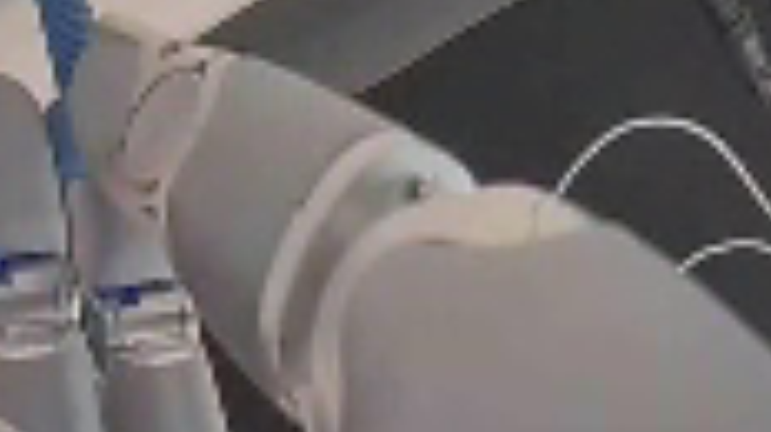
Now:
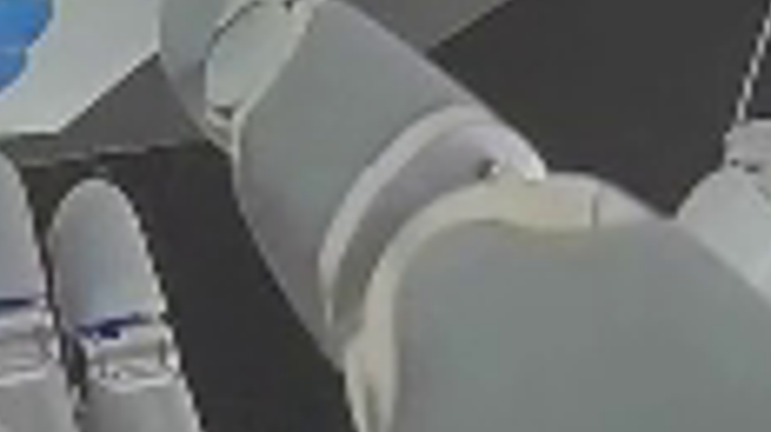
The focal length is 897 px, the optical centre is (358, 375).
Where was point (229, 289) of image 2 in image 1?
out of view
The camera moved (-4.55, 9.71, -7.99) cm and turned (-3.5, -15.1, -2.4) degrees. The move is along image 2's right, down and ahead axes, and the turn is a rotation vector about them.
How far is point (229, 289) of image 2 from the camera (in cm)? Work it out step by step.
Same point in image 1: out of view, so can't triangulate
Estimated depth ≈ 103.6 cm
